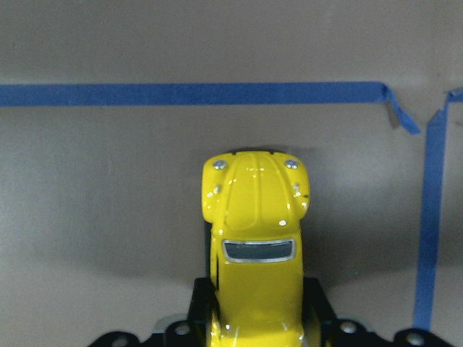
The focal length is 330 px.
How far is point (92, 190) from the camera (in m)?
0.169
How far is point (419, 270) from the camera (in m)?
0.180
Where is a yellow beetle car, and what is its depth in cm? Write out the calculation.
Position in the image: (256, 191)
Edge pixels: (210, 249), (302, 249)
Apparent size = 302 - 210 = 92 px
Physical size ~ 3.9 cm
Depth = focal length * physical size / apparent size = 330 * 3.9 / 92 = 14.0 cm
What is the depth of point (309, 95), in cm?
16.5
